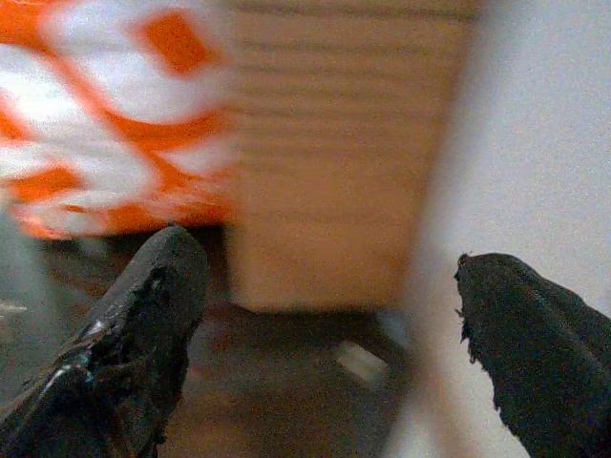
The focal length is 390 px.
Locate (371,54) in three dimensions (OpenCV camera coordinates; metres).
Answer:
(0.040, -0.101, 0.229)

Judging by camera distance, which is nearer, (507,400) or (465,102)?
(507,400)

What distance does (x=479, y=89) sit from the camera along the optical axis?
0.243 metres

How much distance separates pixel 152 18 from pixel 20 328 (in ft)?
1.143

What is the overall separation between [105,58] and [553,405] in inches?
15.82

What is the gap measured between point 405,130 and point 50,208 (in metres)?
0.426

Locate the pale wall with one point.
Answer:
[535,144]

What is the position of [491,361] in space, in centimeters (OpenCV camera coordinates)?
(4.2, 3.1, 8.6)

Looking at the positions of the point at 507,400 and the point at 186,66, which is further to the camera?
the point at 186,66

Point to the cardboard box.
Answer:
(344, 152)

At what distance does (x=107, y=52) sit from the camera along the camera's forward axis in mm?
343

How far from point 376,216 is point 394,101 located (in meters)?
0.094

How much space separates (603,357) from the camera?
0.198 ft

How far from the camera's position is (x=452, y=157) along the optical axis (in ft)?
0.900

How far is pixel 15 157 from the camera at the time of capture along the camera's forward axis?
424mm

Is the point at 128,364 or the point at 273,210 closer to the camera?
the point at 128,364

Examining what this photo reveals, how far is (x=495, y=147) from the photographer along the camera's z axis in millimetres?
259

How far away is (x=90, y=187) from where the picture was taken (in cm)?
43.4

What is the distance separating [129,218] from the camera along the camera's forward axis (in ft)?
1.503
